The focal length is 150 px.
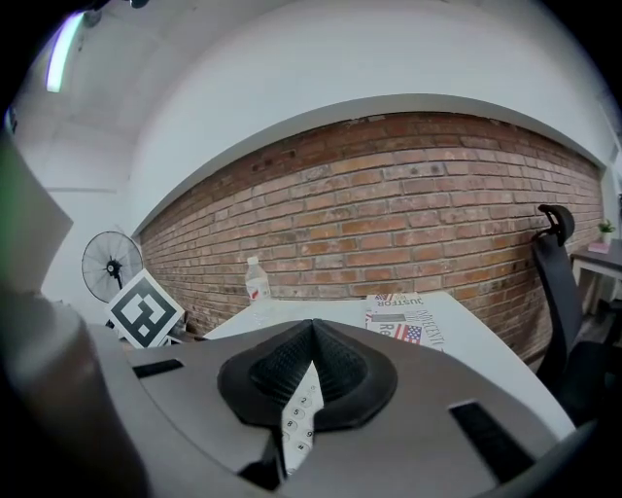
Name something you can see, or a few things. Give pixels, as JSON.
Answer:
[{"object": "keypad", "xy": [299, 417]}]

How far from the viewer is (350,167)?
49.8 centimetres

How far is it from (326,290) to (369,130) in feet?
2.14

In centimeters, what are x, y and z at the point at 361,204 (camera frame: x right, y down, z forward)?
(17.3, -15.4, 50.2)

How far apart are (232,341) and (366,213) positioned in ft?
1.72

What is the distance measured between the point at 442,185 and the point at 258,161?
2.542 ft

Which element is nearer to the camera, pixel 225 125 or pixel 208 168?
pixel 225 125

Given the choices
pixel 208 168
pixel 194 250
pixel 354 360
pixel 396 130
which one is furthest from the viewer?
pixel 194 250

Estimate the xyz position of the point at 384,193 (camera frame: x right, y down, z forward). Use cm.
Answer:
(25.4, -19.4, 47.3)

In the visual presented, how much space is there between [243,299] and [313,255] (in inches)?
18.70

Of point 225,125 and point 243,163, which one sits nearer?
point 225,125

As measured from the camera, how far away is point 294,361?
0.271 ft

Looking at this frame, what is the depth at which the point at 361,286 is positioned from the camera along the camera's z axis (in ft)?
1.75

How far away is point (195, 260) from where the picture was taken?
83.6cm

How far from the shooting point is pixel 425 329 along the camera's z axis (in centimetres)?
25.2

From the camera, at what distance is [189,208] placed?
814 mm

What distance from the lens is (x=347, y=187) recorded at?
20.09 inches

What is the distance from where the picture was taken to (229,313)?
0.78 m
